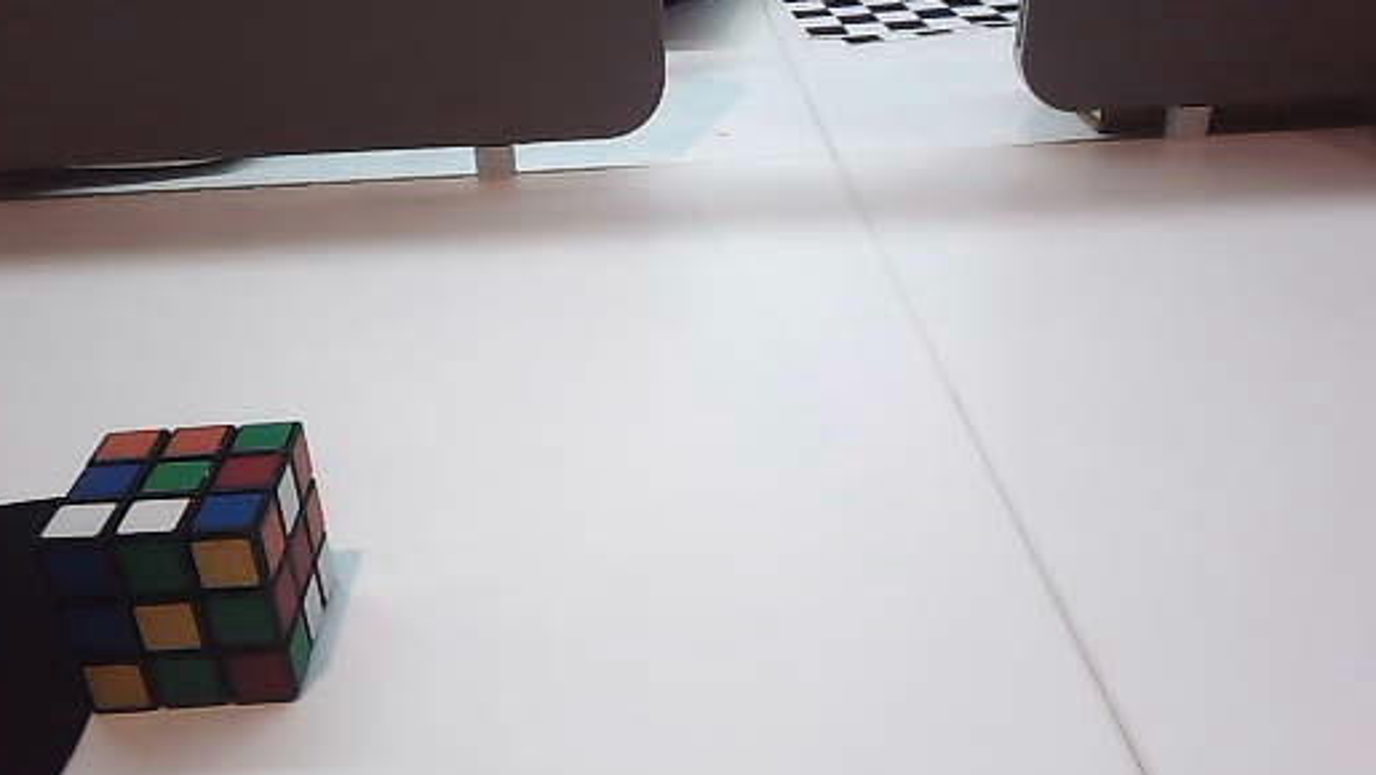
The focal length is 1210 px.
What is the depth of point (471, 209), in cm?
66.9
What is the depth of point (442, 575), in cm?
38.1
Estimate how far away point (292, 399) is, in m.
0.488
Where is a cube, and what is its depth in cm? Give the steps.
Location: (183, 546)
Edge pixels: (45, 577), (328, 556)
Span in pixels = sqrt((328 - 45)^2 + (577 - 556)^2) = 284 px
True span: about 7.7 cm
Depth = focal length * true span / span in pixels = 1210 * 7.7 / 284 = 32.8 cm
